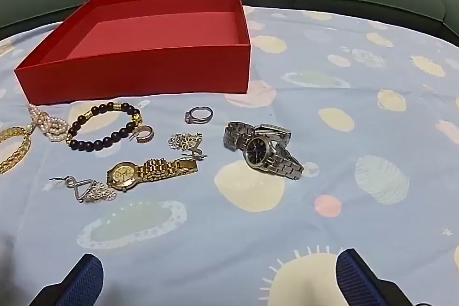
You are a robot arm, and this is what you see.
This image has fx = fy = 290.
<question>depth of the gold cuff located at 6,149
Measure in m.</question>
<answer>0.22 m.</answer>
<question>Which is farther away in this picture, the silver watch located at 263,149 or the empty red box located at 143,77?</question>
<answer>The empty red box.</answer>
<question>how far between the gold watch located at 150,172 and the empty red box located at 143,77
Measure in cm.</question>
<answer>10 cm.</answer>
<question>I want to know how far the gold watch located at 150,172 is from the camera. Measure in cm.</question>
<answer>20 cm.</answer>
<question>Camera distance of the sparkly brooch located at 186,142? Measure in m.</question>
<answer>0.22 m.</answer>
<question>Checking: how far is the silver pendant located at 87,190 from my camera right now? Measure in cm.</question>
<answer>19 cm.</answer>
